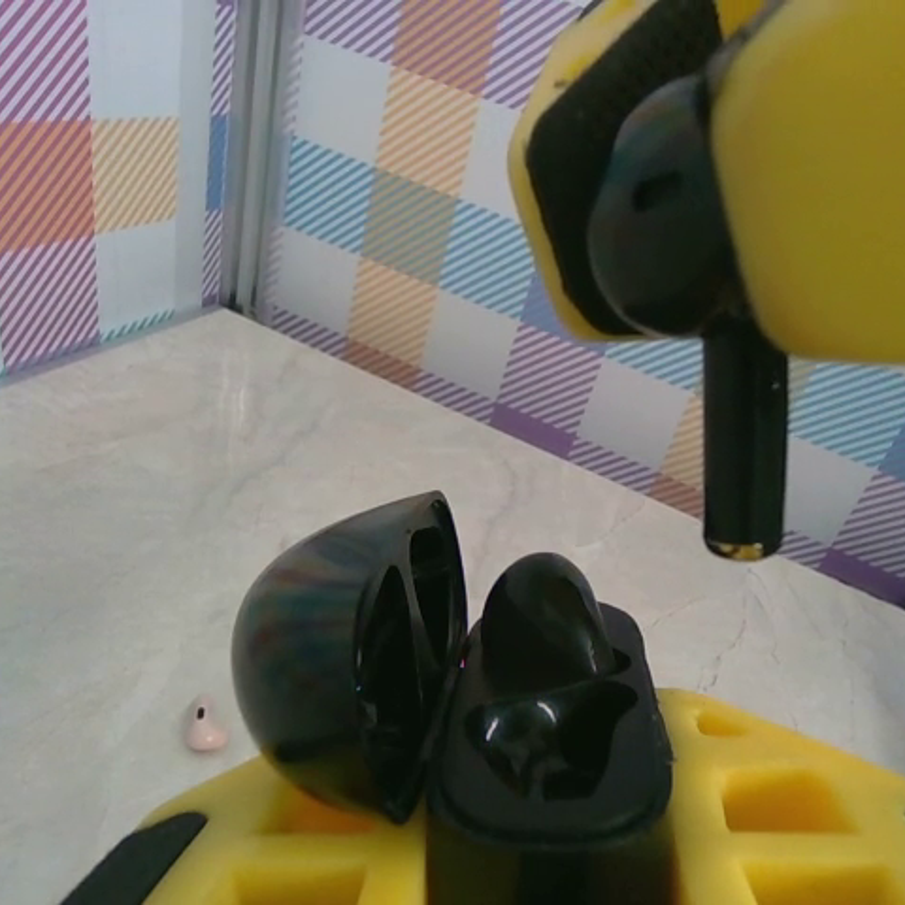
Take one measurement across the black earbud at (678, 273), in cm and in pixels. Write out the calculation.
True span: about 3.1 cm
Edge pixels: (634, 105), (753, 559)
Span in pixels = sqrt((753 - 634)^2 + (559 - 105)^2) = 469 px
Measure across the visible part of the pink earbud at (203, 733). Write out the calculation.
True span: about 2.3 cm
Edge pixels: (190, 706), (212, 750)
Span in pixels = sqrt((212 - 190)^2 + (750 - 706)^2) = 49 px
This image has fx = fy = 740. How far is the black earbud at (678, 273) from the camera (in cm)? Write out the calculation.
Distance from the camera = focal length * true span / span in pixels = 740 * 3.1 / 469 = 4.9 cm
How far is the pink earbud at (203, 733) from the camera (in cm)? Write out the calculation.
Distance from the camera = focal length * true span / span in pixels = 740 * 2.3 / 49 = 34.7 cm
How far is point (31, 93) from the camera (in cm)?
49.7
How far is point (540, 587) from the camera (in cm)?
7.9
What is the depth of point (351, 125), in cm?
68.2
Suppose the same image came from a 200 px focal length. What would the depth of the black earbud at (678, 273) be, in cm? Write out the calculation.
Distance from the camera = focal length * true span / span in pixels = 200 * 3.1 / 469 = 1.3 cm
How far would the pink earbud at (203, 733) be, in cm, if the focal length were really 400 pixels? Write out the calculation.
Distance from the camera = focal length * true span / span in pixels = 400 * 2.3 / 49 = 18.8 cm
